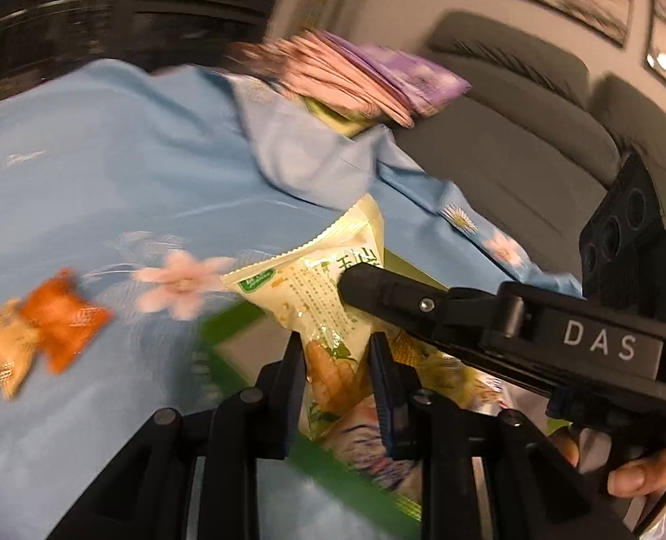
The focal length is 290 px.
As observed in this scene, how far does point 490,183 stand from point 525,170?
113 mm

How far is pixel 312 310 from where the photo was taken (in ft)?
0.381

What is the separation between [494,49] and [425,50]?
0.812 feet

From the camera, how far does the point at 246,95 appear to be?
39.7cm

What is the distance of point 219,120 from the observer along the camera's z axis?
1.317 feet

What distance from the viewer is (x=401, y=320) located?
0.104m

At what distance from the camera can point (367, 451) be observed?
0.550 feet

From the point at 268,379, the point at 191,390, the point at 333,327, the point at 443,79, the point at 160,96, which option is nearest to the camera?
the point at 268,379

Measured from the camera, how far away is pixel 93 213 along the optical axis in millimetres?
293

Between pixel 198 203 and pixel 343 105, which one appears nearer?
pixel 198 203

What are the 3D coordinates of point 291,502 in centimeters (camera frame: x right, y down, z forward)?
(-2.8, 15.3, 14.6)

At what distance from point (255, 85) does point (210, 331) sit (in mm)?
415

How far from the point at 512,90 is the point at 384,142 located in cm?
48.6

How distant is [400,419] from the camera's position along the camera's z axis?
7.1 cm

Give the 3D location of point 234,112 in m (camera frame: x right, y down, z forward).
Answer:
(-0.165, -0.261, 0.413)

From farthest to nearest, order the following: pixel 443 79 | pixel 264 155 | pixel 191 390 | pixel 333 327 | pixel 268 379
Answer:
1. pixel 443 79
2. pixel 264 155
3. pixel 191 390
4. pixel 333 327
5. pixel 268 379

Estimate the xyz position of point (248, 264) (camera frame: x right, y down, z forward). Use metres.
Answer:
(-0.093, -0.006, 0.312)

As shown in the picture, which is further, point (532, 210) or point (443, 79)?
point (443, 79)

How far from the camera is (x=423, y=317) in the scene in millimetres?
96

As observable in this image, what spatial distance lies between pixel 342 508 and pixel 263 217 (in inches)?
14.38

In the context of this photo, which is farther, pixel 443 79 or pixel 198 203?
pixel 443 79

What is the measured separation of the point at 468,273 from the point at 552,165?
0.423 metres

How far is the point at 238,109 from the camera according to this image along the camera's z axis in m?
0.409
